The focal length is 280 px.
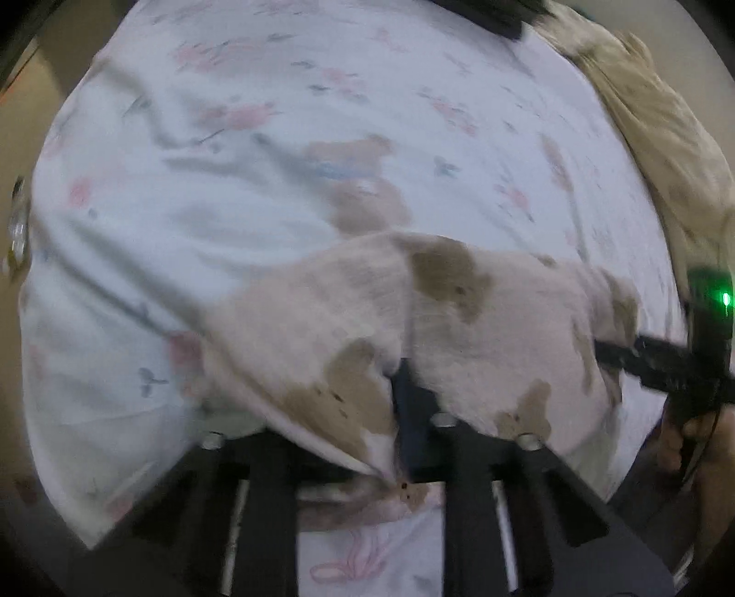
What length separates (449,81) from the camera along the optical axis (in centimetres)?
20.0

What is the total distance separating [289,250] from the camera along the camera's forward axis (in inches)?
5.10

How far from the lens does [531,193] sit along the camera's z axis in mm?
210

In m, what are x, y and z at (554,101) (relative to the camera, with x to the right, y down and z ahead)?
(0.292, -0.305, 0.291)

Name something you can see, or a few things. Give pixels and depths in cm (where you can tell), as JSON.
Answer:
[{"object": "floral bedsheet", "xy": [229, 138], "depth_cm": 12.6}, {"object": "beige cloth", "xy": [652, 115]}, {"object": "pants", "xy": [321, 312], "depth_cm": 9.7}]

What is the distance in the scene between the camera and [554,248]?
0.208 metres

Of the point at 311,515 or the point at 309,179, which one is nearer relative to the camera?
the point at 311,515

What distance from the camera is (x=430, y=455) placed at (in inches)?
2.92

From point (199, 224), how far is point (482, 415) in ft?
0.534

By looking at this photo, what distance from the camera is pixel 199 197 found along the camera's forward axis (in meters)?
0.113

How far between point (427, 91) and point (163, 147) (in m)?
0.200

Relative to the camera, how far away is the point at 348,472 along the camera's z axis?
0.075 metres

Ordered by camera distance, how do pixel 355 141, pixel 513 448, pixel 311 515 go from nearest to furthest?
pixel 513 448 → pixel 311 515 → pixel 355 141

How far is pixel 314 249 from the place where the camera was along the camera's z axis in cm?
13.2

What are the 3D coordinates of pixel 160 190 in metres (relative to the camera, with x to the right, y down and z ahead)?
(-0.104, -0.052, 0.106)

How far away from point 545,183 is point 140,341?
0.331 m

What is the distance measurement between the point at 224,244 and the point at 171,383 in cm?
6.9
